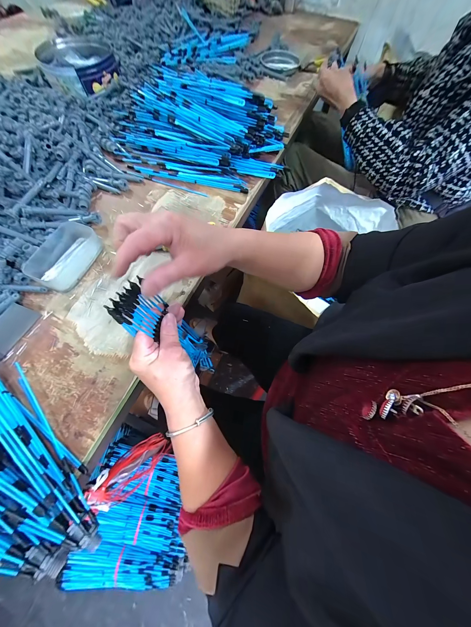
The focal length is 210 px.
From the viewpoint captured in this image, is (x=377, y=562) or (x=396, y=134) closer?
(x=377, y=562)

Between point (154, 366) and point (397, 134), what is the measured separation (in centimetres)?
65.7

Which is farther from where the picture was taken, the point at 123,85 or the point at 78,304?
the point at 123,85

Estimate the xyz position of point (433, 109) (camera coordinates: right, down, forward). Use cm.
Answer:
(43.8, -45.2, 45.7)

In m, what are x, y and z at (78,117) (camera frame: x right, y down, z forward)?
(-0.387, -0.482, 0.508)

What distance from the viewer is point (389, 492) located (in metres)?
0.116

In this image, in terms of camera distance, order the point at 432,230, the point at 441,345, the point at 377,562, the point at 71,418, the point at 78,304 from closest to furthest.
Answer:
1. the point at 377,562
2. the point at 441,345
3. the point at 432,230
4. the point at 71,418
5. the point at 78,304

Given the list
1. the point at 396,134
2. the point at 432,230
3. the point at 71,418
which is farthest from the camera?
the point at 396,134

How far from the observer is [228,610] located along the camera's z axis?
0.169 m

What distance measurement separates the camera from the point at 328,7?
991 millimetres

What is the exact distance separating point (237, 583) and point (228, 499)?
0.054 m

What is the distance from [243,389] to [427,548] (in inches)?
38.87

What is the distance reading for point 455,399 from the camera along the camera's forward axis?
0.401ft

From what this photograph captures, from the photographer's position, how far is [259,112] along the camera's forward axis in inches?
17.57

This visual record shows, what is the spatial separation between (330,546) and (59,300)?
0.446m

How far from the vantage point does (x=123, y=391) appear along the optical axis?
0.961ft

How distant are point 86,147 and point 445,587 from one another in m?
0.770

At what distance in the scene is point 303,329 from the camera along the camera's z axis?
0.506 metres

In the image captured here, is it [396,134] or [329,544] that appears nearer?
[329,544]

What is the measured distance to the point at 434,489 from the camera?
0.347 feet

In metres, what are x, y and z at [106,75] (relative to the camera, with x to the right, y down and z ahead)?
(-0.371, -0.685, 0.593)

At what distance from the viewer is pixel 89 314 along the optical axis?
0.340 meters

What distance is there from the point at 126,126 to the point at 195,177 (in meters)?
0.250
